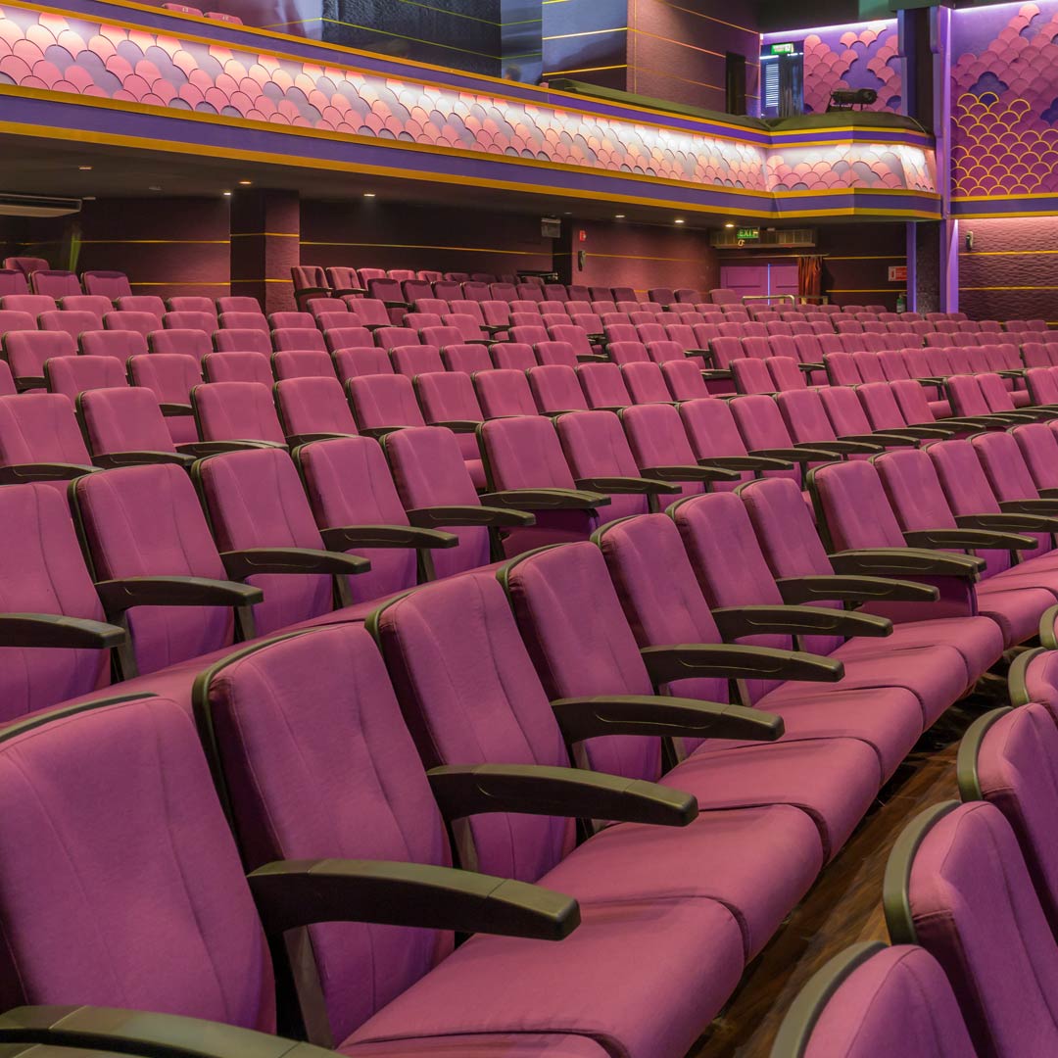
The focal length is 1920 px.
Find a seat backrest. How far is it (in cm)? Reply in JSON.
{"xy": [336, 777], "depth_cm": 277.2}
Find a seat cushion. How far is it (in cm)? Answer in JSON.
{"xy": [702, 865], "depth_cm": 295.3}
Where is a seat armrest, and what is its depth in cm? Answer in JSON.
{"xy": [408, 897], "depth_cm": 255.9}
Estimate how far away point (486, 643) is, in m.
3.17
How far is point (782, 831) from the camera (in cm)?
308.1
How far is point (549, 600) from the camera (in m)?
3.36
